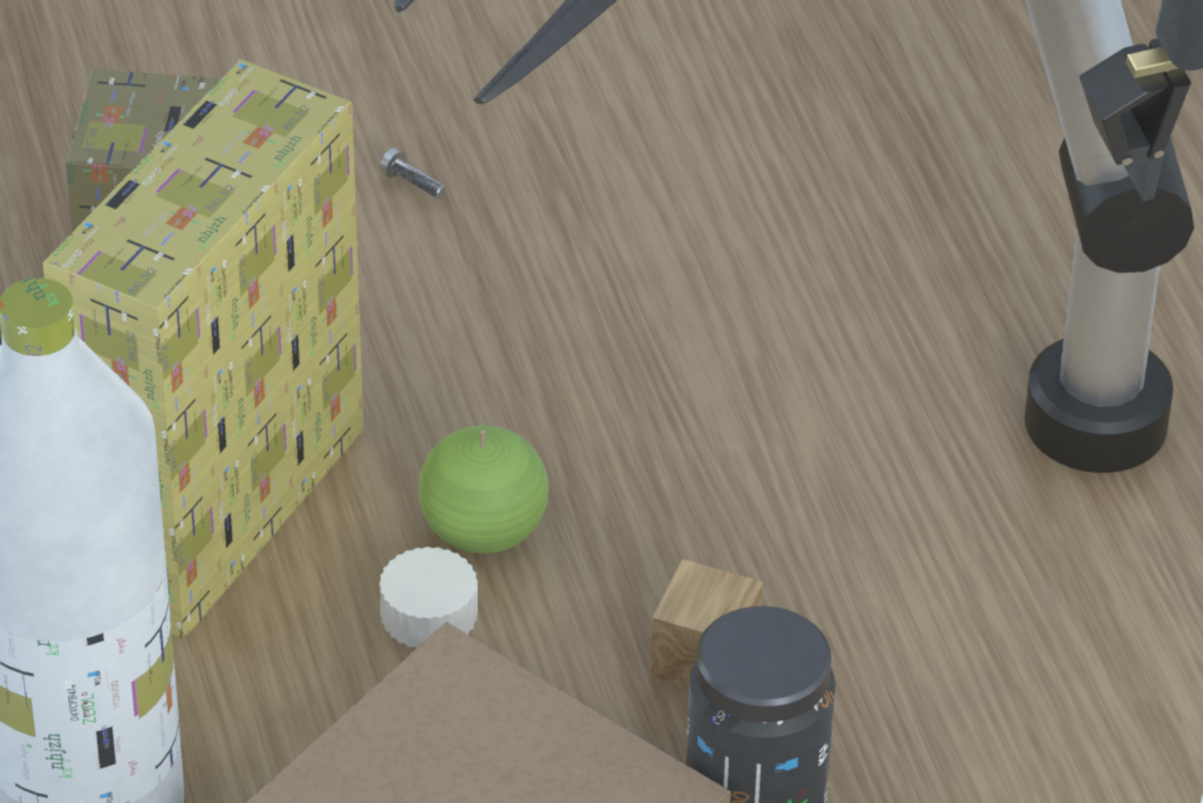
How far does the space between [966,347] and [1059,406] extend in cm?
9.3

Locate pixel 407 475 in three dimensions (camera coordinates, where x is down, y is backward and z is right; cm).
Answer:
(3.6, -218.2, -9.5)

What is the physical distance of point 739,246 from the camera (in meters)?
2.303

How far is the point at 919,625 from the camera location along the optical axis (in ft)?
6.938

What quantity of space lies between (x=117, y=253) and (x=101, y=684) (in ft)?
0.645

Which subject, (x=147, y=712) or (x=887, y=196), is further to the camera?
(x=887, y=196)

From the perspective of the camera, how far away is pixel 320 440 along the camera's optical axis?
7.087ft

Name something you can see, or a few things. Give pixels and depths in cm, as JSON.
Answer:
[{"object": "jar", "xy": [762, 706], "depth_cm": 194.9}, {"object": "box", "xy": [230, 315], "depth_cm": 201.9}]

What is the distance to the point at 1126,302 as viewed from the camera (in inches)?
83.62

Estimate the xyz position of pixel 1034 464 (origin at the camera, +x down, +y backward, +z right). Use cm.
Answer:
(3.1, -219.3, 21.3)

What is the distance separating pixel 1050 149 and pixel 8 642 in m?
0.714

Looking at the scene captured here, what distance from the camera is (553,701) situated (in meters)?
2.015

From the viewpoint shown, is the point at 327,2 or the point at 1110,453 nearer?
the point at 1110,453

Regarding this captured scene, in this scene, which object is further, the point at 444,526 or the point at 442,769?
the point at 444,526

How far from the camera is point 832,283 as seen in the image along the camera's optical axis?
228.4 cm

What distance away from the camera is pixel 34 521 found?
184.0cm

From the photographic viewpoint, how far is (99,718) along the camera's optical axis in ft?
6.333

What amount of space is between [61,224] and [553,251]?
0.256 metres
